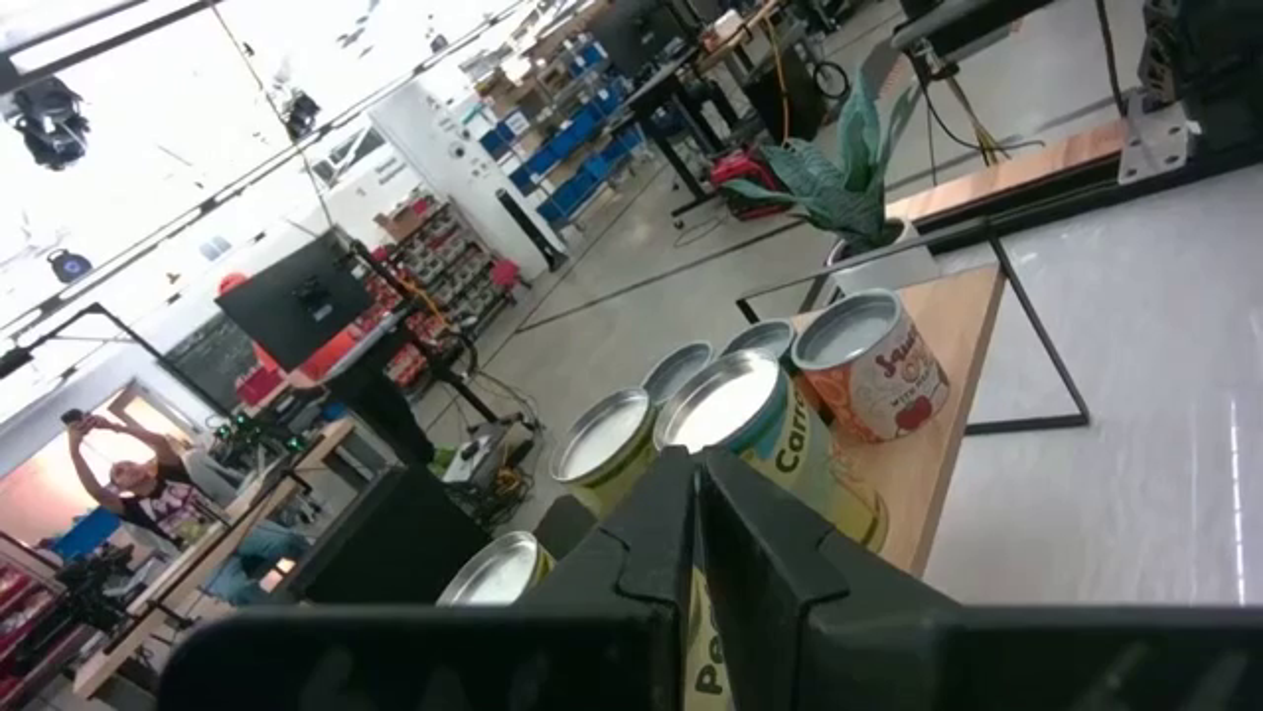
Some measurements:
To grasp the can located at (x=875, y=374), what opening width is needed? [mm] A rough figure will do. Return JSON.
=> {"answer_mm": 57}
